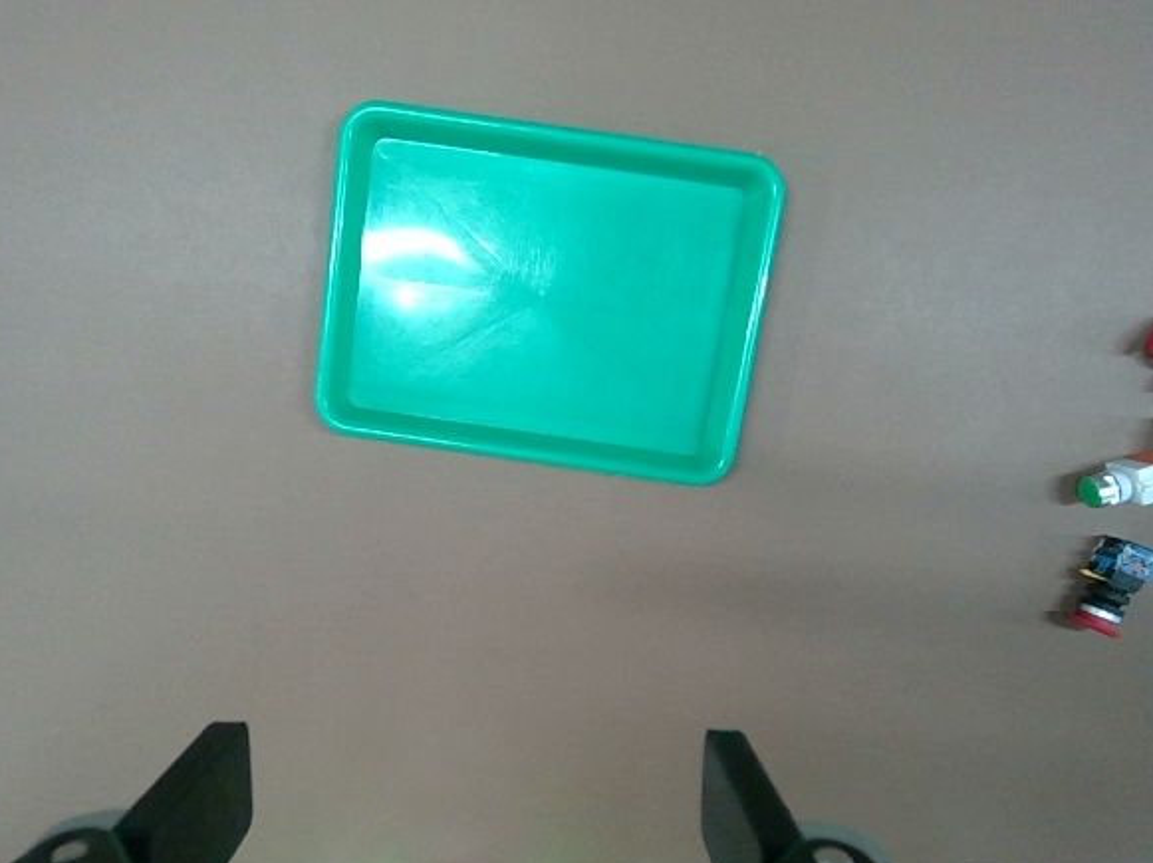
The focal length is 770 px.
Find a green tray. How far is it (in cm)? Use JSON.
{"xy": [544, 288], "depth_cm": 61.3}
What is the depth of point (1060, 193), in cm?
58.9
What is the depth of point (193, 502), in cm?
65.7
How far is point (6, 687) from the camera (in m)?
0.695
